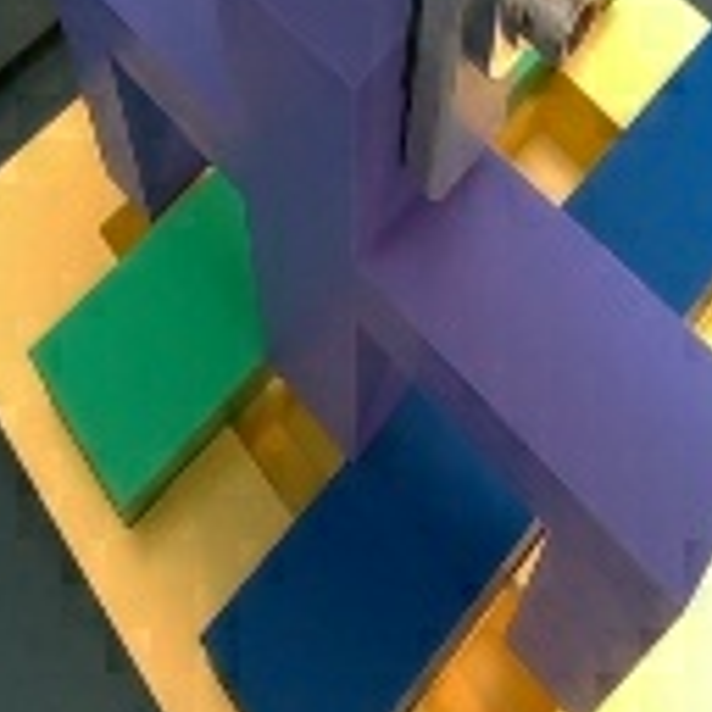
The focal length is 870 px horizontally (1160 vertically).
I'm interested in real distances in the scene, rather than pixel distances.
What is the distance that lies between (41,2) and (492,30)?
0.905 ft

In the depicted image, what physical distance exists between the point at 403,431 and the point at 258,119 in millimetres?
79

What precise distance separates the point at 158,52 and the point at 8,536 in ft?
0.530

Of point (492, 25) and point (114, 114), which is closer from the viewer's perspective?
point (492, 25)

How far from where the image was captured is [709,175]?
23.2 centimetres

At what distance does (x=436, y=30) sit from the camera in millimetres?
117

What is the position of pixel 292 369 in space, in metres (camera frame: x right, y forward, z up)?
(-0.015, 0.204, -0.002)

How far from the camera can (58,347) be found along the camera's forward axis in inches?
8.30

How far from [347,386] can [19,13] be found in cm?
22.7

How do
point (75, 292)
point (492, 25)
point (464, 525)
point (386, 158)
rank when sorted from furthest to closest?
point (75, 292) → point (464, 525) → point (386, 158) → point (492, 25)

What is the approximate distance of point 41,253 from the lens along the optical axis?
255mm

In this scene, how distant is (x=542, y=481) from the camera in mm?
141

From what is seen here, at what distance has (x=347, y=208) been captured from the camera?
140 millimetres

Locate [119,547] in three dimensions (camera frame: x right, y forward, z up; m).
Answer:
(-0.061, 0.226, -0.037)

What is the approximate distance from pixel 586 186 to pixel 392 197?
0.333 ft

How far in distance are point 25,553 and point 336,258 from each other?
0.173 meters

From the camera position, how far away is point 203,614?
220 mm

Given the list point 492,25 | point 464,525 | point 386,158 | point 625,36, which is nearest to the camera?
point 492,25

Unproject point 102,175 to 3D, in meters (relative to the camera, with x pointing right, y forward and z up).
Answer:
(-0.078, 0.264, 0.042)

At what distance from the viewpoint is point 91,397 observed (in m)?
0.208

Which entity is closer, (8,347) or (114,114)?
(114,114)

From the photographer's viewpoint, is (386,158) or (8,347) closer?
(386,158)

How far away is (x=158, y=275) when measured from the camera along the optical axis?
0.219 metres
